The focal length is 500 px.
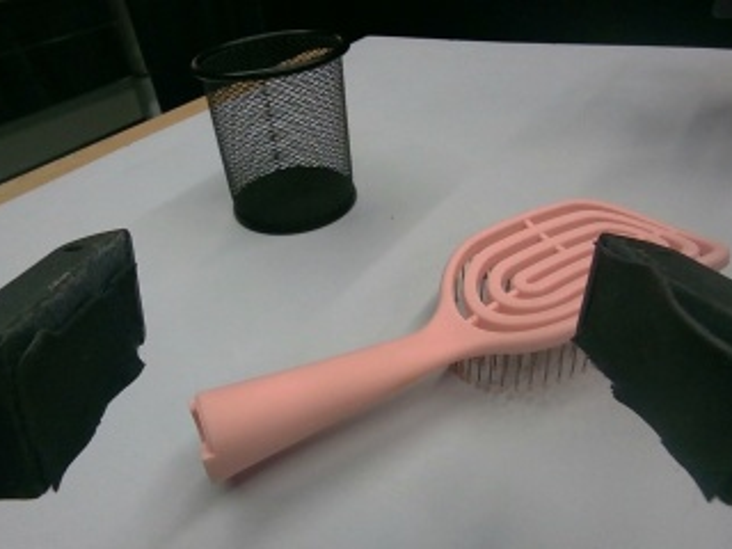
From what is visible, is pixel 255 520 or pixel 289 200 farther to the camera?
pixel 289 200

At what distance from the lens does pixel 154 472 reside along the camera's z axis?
180mm

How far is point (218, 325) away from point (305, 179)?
0.106 metres

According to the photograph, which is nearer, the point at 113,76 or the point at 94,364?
the point at 94,364

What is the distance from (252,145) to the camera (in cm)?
28.0

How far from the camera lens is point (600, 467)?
0.578 ft

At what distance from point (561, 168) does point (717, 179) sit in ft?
0.298

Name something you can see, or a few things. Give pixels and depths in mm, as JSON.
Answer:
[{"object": "brush", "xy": [438, 344], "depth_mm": 192}]

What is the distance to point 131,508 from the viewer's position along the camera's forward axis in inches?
6.65

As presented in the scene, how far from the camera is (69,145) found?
5.290ft

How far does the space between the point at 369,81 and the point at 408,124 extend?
0.142 metres

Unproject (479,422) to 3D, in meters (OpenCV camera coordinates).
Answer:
(0.043, 0.056, 0.193)

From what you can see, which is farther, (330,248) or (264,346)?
(330,248)

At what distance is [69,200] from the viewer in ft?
1.206

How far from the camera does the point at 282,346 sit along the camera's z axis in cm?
22.9

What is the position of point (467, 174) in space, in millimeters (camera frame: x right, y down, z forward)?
(70, -69, 353)

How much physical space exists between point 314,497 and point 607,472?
0.100 metres

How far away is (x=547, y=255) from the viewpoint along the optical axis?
0.220 m
